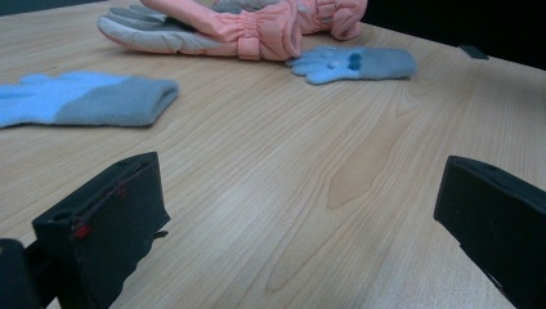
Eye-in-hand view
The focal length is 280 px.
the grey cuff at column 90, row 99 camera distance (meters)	0.202
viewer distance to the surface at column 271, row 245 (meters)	0.140
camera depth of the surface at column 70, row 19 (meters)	0.363
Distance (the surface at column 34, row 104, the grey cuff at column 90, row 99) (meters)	0.037
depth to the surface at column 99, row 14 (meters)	0.388
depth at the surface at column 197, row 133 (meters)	0.202
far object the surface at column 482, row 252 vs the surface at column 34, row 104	surface at column 34, row 104
